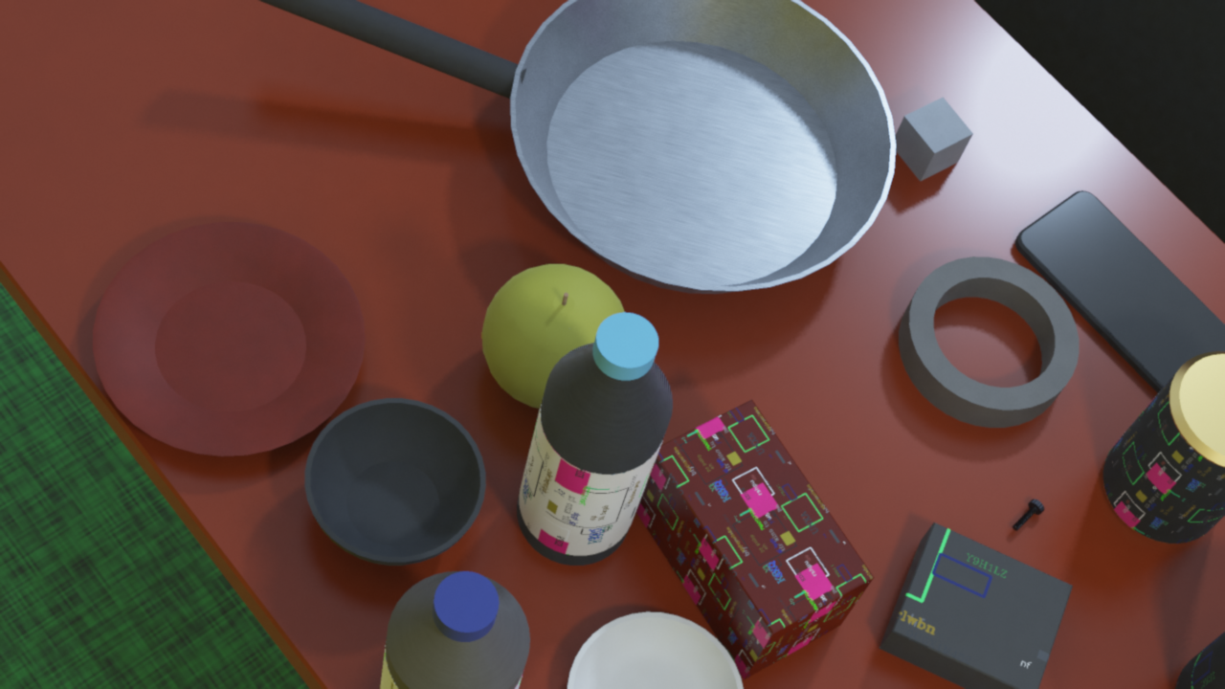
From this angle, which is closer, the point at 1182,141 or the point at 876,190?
the point at 876,190

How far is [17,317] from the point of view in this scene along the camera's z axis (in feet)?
6.970

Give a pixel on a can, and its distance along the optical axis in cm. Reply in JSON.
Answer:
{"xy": [1173, 457], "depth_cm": 107.0}

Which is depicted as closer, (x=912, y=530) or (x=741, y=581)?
(x=741, y=581)

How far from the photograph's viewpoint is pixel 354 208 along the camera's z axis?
3.846 feet

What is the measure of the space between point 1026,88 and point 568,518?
479mm

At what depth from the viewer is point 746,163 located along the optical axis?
1.225 metres

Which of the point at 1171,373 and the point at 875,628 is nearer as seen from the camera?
the point at 875,628

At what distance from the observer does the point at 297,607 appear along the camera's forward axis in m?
1.046

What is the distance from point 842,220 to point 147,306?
421mm

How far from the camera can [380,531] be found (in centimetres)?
107.0

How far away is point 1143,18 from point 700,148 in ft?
1.349

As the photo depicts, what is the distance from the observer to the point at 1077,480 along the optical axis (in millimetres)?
1153

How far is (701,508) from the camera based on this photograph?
3.370 feet

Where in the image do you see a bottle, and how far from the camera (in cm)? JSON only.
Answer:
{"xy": [594, 443], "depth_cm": 95.4}

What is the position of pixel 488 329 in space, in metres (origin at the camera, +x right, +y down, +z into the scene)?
(-0.070, -0.008, 1.086)

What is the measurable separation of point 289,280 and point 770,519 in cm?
31.9

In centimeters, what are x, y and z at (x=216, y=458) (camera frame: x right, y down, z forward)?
(-22.1, 6.4, 108.1)

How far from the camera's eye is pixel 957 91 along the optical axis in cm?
128.3
